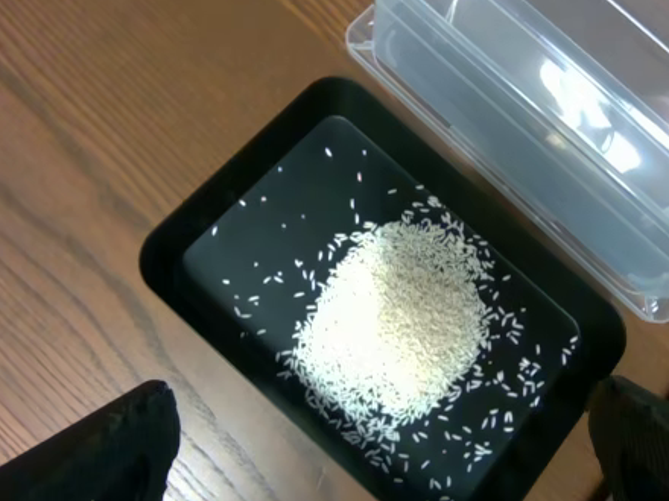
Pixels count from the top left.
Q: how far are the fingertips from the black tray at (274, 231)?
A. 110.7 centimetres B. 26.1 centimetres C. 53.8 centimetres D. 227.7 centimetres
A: B
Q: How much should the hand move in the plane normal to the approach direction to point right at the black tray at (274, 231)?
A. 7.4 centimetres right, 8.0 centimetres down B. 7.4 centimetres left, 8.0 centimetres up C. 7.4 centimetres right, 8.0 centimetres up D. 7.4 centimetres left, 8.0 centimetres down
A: D
